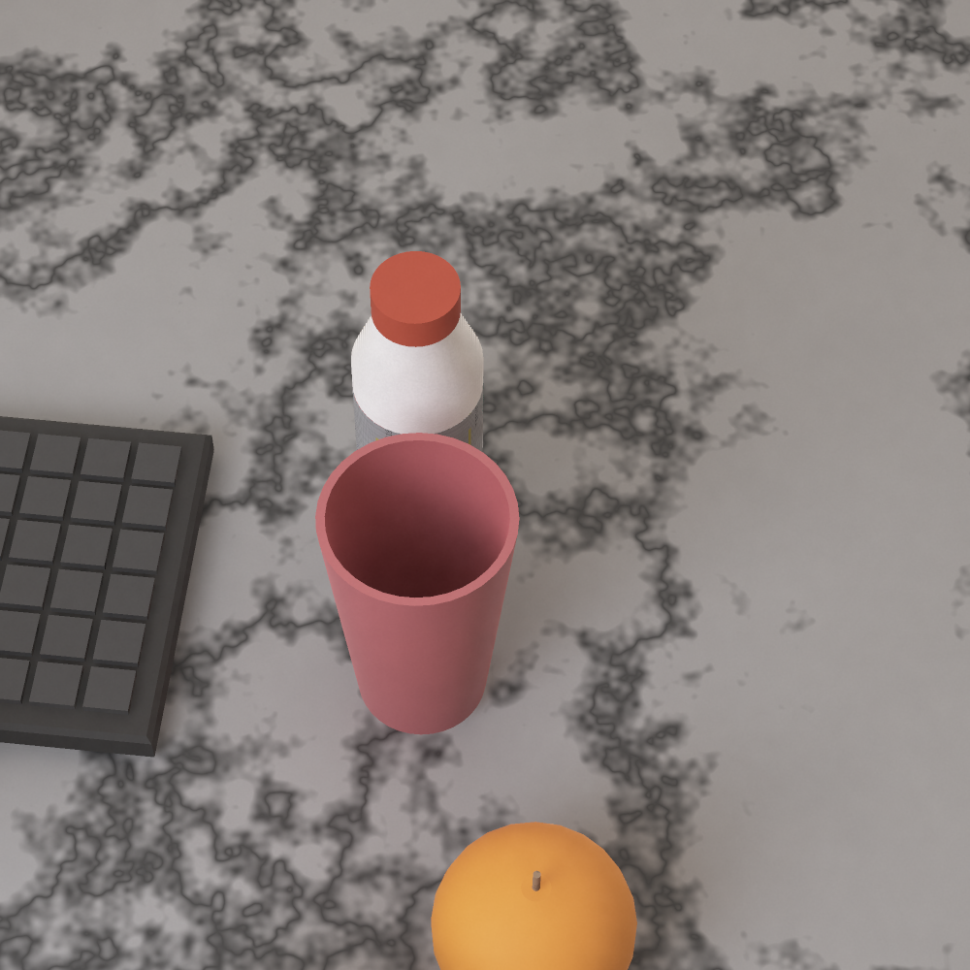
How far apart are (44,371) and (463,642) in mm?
239

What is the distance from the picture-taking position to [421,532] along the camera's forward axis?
861mm

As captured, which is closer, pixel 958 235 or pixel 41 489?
pixel 41 489

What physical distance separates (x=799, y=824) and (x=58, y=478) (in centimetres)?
29.9

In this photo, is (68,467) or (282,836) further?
(68,467)

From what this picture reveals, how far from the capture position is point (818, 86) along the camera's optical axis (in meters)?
1.050

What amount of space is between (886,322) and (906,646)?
0.146 m

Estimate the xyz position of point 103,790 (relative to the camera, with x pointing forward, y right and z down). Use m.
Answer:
(0.872, -0.133, 0.107)

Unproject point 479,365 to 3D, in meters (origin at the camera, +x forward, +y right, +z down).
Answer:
(0.855, -0.002, -0.041)

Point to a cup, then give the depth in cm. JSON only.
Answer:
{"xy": [418, 546], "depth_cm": 86.8}

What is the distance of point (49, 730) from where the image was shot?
2.855 feet

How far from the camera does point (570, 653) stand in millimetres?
903

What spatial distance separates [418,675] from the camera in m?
0.838

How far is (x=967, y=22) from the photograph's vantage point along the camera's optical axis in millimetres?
1070

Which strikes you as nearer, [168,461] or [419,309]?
[419,309]

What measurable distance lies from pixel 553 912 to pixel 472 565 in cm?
13.5

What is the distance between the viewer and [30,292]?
38.93 inches

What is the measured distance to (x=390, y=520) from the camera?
853mm
